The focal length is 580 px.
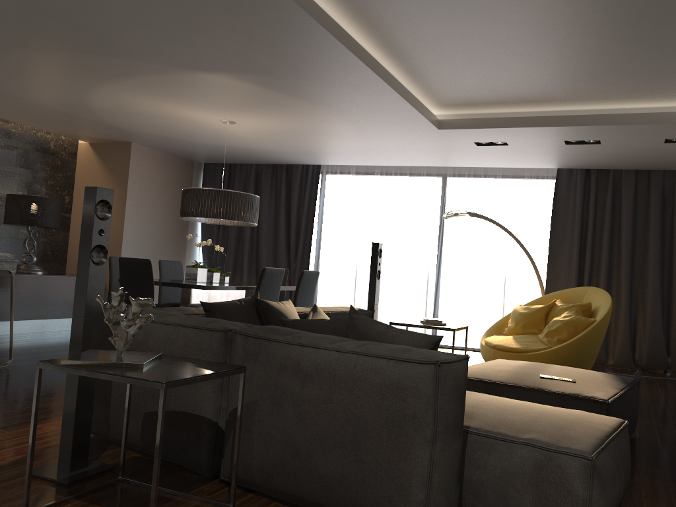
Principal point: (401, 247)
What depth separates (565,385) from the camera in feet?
11.0

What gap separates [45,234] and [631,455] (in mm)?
7524

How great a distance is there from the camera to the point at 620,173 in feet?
24.5

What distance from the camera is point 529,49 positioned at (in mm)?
4241

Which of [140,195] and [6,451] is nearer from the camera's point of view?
[6,451]

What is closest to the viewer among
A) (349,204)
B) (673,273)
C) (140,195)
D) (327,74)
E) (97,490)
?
(97,490)

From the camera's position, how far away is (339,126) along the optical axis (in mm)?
6127

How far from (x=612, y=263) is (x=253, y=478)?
6073 millimetres

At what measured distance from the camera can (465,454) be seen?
2275mm

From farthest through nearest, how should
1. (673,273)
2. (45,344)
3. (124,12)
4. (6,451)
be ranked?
(673,273) > (45,344) > (124,12) > (6,451)

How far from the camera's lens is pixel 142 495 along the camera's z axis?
7.80 feet

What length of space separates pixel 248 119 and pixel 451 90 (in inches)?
87.9

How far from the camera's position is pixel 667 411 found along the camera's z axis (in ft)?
15.9

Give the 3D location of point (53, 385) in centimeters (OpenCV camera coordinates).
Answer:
(-254, 100, 423)

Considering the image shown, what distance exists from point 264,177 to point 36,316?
3.55 meters

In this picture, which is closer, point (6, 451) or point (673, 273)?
point (6, 451)

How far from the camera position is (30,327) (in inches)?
269

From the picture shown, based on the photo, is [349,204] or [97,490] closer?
[97,490]

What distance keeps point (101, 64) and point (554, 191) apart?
210 inches

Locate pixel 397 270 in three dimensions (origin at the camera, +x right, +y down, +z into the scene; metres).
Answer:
(-0.06, 0.34, 8.43)

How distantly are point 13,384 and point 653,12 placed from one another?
4.99m

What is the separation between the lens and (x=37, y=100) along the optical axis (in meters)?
5.95

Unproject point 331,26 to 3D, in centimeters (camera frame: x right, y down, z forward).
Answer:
(-45, -143, 377)
